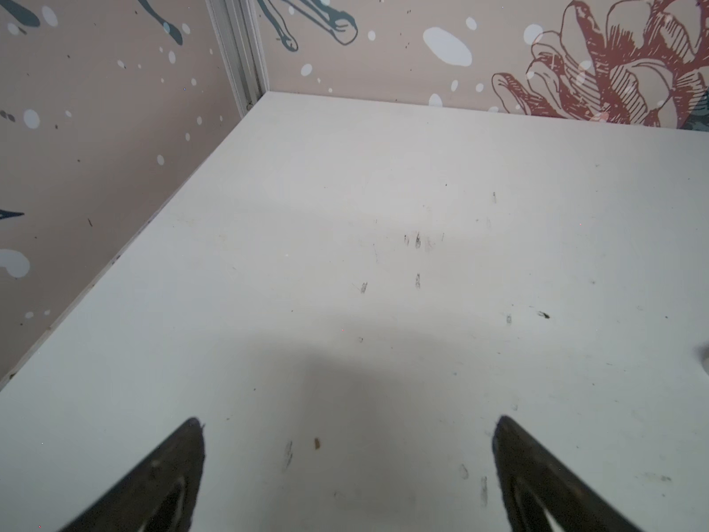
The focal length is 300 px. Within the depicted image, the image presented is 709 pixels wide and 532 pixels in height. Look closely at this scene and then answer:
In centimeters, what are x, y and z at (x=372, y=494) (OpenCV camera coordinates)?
(0.9, 10.5, 14.9)

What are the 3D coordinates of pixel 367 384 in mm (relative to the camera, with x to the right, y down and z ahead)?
(8, 65, 179)

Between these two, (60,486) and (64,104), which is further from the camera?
(64,104)

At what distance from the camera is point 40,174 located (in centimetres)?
22.9

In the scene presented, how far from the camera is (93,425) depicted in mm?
168

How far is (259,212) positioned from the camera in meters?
0.267

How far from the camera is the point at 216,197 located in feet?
0.920

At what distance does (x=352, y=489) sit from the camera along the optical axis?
150 mm

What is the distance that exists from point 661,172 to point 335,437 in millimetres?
366

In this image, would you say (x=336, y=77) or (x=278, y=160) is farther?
(x=336, y=77)

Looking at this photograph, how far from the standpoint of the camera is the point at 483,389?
0.177 metres

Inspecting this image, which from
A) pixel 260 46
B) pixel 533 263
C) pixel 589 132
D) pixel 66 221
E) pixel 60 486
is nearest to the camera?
pixel 60 486

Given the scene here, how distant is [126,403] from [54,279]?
16.2 cm

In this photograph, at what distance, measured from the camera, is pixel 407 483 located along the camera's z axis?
151 mm

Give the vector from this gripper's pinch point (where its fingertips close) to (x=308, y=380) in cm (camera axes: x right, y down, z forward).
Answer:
(-2.4, 1.5, 8.6)

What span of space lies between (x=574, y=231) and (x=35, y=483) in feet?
1.248

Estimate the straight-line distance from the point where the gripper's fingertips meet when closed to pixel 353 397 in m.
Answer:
0.083

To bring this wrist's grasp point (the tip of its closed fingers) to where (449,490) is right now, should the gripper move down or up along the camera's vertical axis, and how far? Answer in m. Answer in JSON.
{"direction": "down", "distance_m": 0.054}

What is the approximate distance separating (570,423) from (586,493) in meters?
0.124

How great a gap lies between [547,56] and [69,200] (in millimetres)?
510

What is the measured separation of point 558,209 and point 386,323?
18.5 cm

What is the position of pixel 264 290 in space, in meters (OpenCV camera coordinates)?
(-0.067, 0.016, 0.219)

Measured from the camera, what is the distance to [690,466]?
6.09 inches

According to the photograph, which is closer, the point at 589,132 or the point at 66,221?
the point at 66,221

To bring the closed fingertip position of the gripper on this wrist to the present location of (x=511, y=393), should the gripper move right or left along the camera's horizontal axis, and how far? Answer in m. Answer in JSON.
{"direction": "right", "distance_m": 0.093}

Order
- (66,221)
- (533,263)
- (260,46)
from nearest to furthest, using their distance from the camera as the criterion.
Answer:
(533,263)
(66,221)
(260,46)

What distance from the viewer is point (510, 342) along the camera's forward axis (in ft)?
0.632
